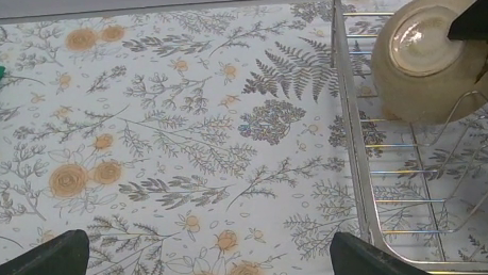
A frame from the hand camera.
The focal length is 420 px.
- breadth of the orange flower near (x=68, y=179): 39 millimetres
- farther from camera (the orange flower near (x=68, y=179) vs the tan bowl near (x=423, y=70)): The orange flower
